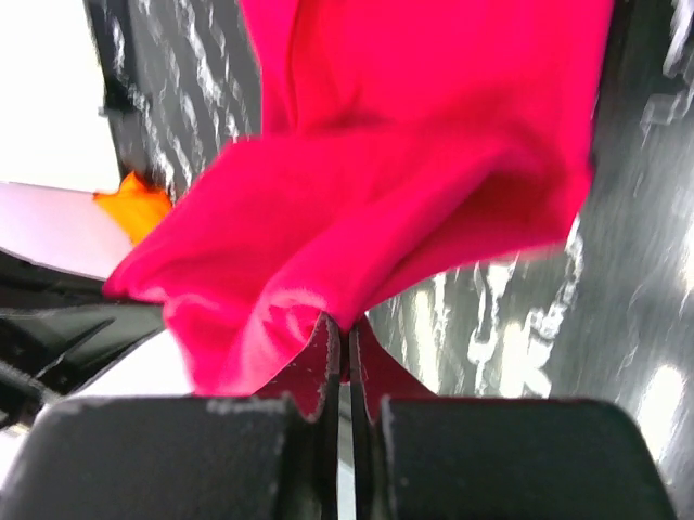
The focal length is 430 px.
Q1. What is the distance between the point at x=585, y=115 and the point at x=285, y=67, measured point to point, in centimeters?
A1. ~18.3cm

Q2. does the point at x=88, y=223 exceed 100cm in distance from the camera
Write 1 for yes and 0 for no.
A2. 0

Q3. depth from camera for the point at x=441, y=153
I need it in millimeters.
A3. ~221mm

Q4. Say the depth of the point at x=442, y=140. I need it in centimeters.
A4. ~23.0cm

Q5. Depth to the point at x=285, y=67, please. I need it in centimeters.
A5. ~27.8cm

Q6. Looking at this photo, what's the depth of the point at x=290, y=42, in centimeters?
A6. ~27.2cm

